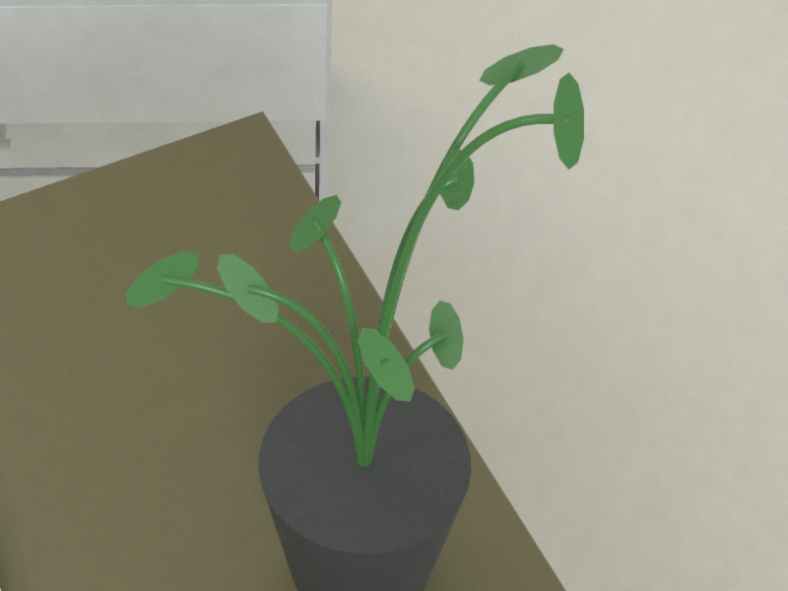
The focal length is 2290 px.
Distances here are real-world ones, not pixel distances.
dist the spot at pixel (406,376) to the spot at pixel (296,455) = 109 mm.
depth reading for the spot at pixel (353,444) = 1093 mm.
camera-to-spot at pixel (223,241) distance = 1286 mm.
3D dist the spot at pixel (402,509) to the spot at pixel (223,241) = 270 mm.
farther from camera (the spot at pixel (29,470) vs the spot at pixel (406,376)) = The spot at pixel (29,470).
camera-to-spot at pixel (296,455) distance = 1088 mm.
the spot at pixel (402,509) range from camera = 1072 mm.
